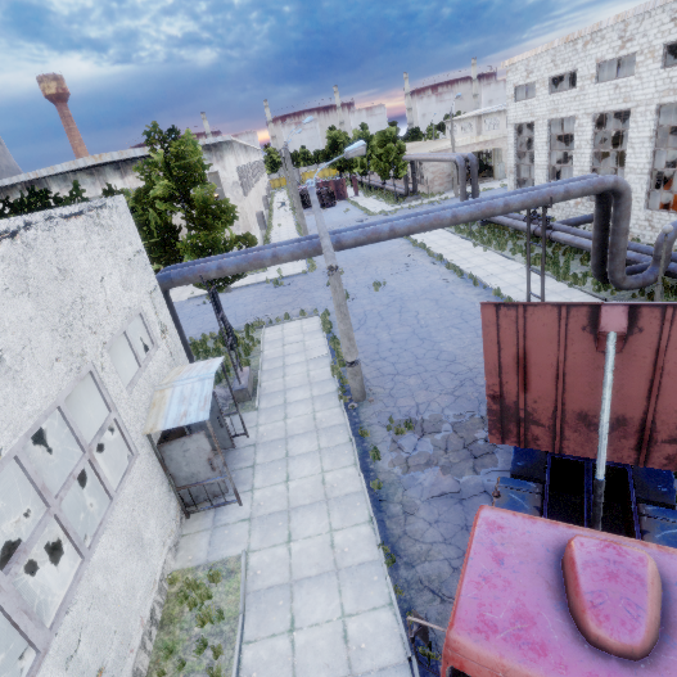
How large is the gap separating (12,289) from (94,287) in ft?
8.42

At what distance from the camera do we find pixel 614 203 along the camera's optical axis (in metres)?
15.0

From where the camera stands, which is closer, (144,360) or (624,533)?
(624,533)

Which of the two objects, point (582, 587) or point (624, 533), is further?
point (624, 533)

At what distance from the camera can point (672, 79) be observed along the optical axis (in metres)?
19.2

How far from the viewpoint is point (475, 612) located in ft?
13.5

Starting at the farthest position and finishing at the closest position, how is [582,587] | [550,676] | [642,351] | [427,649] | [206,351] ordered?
[206,351]
[427,649]
[642,351]
[582,587]
[550,676]

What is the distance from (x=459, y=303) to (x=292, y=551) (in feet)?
47.5

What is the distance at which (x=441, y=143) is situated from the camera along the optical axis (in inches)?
2167

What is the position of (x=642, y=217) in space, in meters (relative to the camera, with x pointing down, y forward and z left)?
(-6.67, 22.61, -16.79)

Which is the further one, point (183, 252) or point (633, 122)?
point (633, 122)

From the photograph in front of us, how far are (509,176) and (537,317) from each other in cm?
3462

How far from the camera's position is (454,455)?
11.2 metres

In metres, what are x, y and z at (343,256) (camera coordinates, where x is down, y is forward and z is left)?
(-6.61, 32.93, -0.41)

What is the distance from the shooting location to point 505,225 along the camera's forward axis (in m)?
28.7

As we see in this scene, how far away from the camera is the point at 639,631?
3.52 meters

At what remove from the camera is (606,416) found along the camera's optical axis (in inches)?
206

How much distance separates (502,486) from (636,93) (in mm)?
23765

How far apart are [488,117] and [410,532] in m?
85.5

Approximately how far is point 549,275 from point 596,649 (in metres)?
20.4

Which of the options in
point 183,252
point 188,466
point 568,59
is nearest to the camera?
point 188,466

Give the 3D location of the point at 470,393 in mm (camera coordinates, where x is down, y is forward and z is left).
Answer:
(1801, 13456, -4329)

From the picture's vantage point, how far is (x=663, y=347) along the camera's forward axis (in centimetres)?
492
